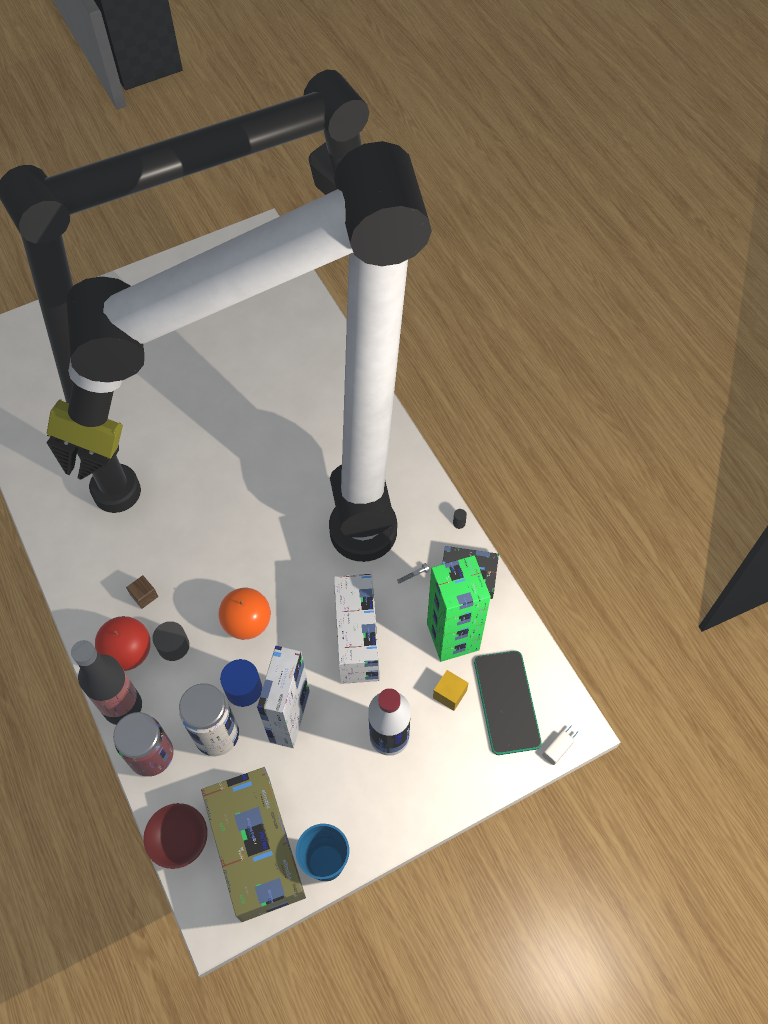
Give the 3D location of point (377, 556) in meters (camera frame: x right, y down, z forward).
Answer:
(-0.010, 0.071, 1.673)

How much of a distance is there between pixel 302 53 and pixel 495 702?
236.6cm

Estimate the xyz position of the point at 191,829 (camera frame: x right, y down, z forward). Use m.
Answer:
(-0.273, 0.450, 1.480)

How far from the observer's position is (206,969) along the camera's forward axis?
139.7cm

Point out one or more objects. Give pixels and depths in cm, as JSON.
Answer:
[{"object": "box", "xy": [252, 845], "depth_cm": 141.1}]

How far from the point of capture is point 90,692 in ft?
4.70

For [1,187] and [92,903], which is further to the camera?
[92,903]

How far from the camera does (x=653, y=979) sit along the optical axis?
194.9 cm

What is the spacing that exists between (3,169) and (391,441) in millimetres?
1803

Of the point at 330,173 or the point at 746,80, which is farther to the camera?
the point at 746,80

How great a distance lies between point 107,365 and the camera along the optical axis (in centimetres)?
122.0

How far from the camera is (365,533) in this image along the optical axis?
5.289 ft

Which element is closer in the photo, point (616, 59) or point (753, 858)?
point (753, 858)

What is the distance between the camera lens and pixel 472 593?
143.0 centimetres

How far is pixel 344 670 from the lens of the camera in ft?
5.03

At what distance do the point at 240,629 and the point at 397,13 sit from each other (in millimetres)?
2438

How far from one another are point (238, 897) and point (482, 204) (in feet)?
6.80

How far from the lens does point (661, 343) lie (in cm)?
264.8
